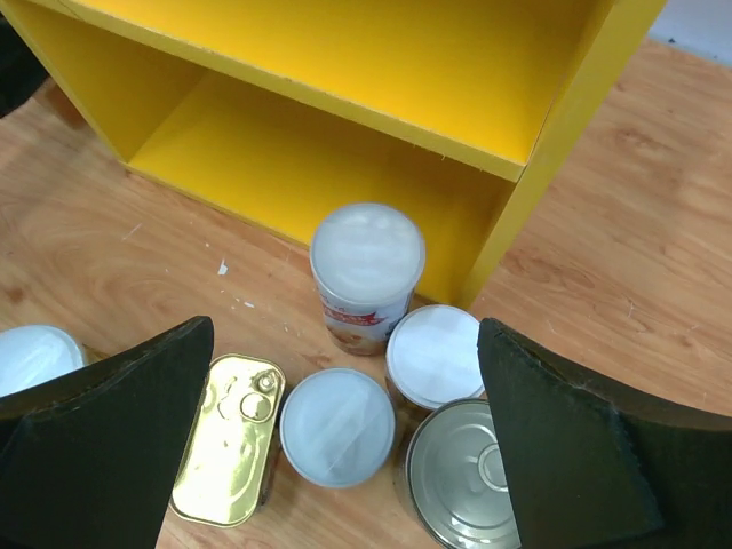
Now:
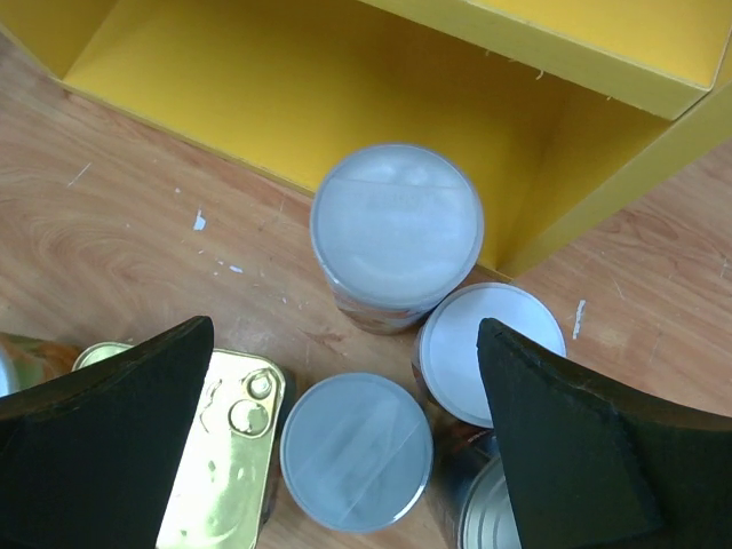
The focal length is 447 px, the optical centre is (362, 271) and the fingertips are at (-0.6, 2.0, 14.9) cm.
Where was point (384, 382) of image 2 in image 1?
[359, 374]
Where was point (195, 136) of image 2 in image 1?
[223, 204]
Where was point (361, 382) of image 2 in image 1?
[342, 374]
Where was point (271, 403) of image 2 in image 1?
[274, 396]
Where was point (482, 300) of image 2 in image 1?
[433, 314]
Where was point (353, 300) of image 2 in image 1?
[338, 305]
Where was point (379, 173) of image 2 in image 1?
[356, 220]
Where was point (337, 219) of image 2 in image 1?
[328, 248]
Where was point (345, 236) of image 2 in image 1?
[333, 260]
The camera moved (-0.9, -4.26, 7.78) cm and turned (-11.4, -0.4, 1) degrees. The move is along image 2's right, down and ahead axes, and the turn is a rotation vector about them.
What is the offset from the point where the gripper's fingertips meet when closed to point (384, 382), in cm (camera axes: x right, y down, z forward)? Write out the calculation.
In image 1: (359, 374)
Lens distortion: small
Corrected for the turn = (359, 374) rotated by (11.4, 0.4, -1) degrees = (363, 283)
Parallax in y = 283 - 382 = -99 px
Pixels from centre = 283 - 271 = 12 px
Depth = (focal length × move down - pixels from centre × move ahead) / parallax = (447 × (-4.26) - 12 × 7.78) / (-99) = (-1904.22 - 93.36) / (-99) = -1997.58 / (-99) = 20.2 cm
Right of the camera = (x - centre x) × depth / focal length = (384 - 362) × 20.2 / 447 = 1.0 cm
Down from the camera = (y - centre y) × depth / focal length = (382 - 271) × 20.2 / 447 = 5.0 cm
Offset = (right, down, depth) - fingertips = (1.0, 5.0, 20.2) - (-0.6, 2.0, 14.9) = (1.6, 3.0, 5.3) cm
Would the fingertips close on that exact spot? no
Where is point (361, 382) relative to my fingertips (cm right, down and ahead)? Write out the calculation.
In image 1: (342, 374)
Lens distortion: small
Corrected for the turn = (342, 374) rotated by (11.4, 0.4, -1) degrees = (347, 284)
Parallax in y = 284 - 382 = -98 px
Pixels from centre = 284 - 271 = 13 px
Depth = (focal length × move down - pixels from centre × move ahead) / parallax = (447 × (-4.26) - 13 × 7.78) / (-98) = (-1904.22 - 101.14) / (-98) = -2005.36 / (-98) = 20.5 cm
Right of the camera = (x - centre x) × depth / focal length = (361 - 362) × 20.5 / 447 = 0.0 cm
Down from the camera = (y - centre y) × depth / focal length = (382 - 271) × 20.5 / 447 = 5.1 cm
Offset = (right, down, depth) - fingertips = (0.0, 5.1, 20.5) - (-0.6, 2.0, 14.9) = (0.6, 3.1, 5.6) cm
Would the fingertips close on that exact spot? no
